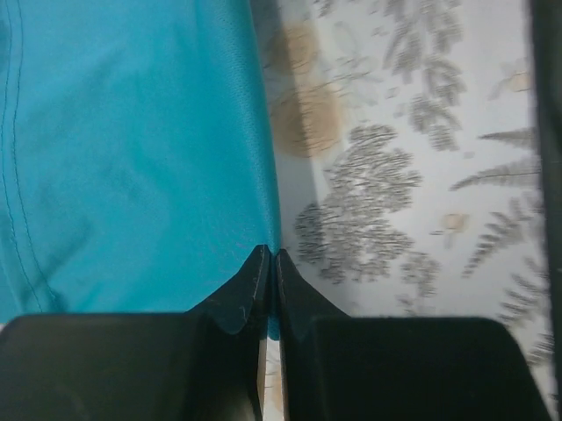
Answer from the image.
viewer distance to point x=493, y=275: 162mm
camera-to-point x=546, y=224 distance: 156mm
point x=33, y=242 compared to point x=198, y=245, nearer: Point x=198, y=245
camera proximity point x=504, y=117 vs point x=17, y=133: Point x=504, y=117
point x=93, y=215 z distance from camera: 212mm
